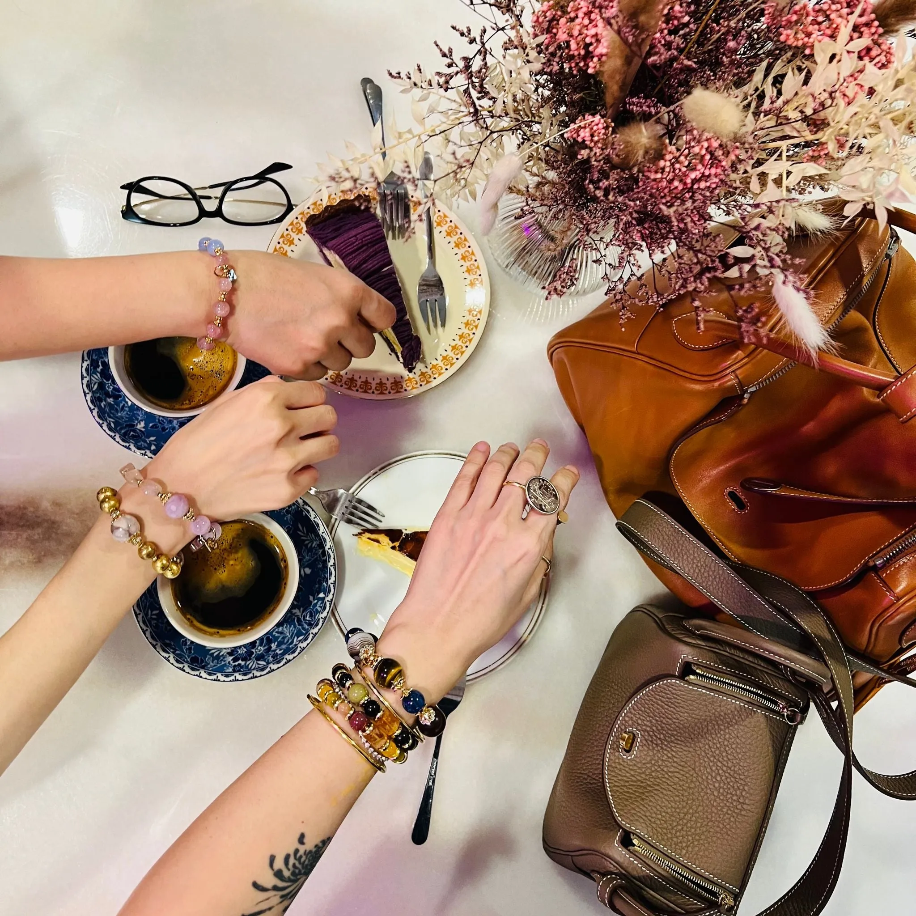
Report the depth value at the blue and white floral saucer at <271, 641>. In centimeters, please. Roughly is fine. Its depth is about 62 cm.
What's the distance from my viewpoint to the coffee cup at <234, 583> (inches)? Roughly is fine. The depth is 25 in.
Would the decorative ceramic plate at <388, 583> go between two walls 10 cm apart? nope
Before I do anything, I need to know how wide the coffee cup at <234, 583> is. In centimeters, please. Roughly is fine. Close to 11 cm.
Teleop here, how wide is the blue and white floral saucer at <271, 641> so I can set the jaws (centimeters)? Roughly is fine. 14 cm
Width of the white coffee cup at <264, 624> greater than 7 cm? yep
